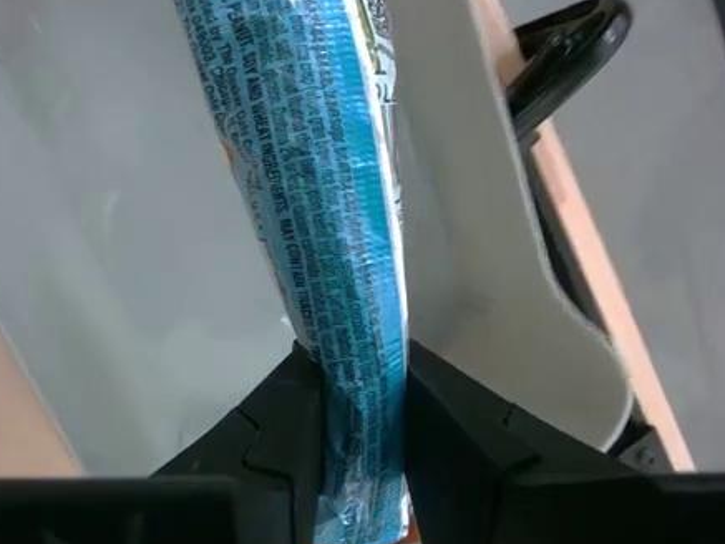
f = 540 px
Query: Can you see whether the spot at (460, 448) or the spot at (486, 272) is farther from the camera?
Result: the spot at (486, 272)
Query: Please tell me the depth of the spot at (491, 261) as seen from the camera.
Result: 7.9 inches
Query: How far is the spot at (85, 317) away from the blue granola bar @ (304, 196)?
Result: 5.4 inches
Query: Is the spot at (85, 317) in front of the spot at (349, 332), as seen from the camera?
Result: no
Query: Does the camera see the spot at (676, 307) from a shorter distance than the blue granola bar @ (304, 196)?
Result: no
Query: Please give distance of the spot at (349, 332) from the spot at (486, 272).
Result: 5.1 inches
